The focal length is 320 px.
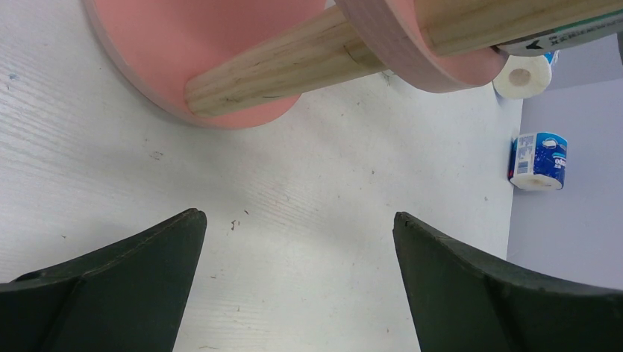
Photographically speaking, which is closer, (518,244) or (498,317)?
(498,317)

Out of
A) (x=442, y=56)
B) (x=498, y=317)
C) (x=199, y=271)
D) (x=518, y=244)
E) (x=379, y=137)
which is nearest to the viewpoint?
(x=498, y=317)

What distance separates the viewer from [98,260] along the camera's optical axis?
0.086 metres

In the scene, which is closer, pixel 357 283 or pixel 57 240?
pixel 57 240

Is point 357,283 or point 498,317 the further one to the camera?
point 357,283

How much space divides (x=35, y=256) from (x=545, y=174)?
863mm

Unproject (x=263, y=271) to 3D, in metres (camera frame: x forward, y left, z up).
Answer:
(0.291, 0.043, -0.086)

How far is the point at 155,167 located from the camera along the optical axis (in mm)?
228

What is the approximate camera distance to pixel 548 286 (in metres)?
0.065

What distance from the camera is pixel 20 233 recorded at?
17.8cm

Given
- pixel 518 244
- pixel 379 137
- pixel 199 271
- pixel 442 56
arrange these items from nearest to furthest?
pixel 442 56, pixel 199 271, pixel 379 137, pixel 518 244

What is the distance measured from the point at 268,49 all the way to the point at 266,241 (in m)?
0.187

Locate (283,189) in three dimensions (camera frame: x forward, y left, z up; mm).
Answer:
(307, 27, -13)

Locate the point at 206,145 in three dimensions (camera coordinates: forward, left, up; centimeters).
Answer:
(25.4, 8.3, 2.4)

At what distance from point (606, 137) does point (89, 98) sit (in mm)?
1004

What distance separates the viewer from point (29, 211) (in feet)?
0.592

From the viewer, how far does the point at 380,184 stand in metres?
0.415

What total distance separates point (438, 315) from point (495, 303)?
33 mm

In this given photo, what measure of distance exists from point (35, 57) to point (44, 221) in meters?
0.095

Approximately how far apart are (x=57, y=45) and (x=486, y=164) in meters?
0.710

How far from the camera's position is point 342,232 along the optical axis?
36.4 centimetres

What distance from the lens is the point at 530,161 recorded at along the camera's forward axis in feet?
2.414

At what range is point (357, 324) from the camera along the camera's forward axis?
382 millimetres
